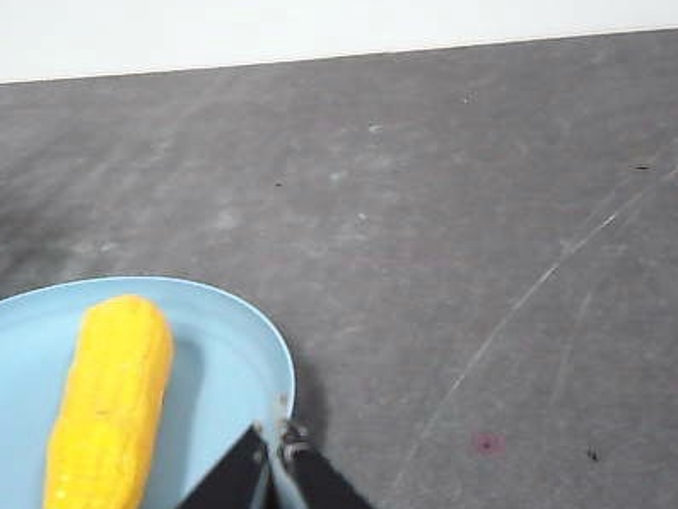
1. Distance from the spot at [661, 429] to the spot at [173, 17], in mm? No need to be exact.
619 mm
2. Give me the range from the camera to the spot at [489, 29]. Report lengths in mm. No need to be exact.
733 mm
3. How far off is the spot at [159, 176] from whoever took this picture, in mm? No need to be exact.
550 mm
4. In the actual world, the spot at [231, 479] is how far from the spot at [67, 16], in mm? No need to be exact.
761 mm
